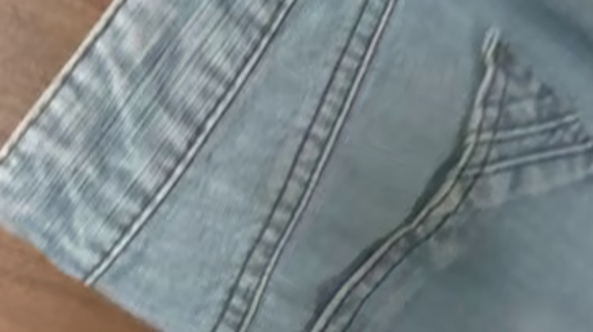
The front-to-back separation from point (x=158, y=113) back to point (x=459, y=206) is 33 millimetres.
The distance between the lens and point (x=284, y=33) is 204 millimetres.
Looking through the camera, point (x=53, y=51) is about 186 millimetres away.
The range from the camera to point (x=123, y=172) is 191 millimetres.
The estimated depth of point (x=477, y=162) from the camera is 227 millimetres.
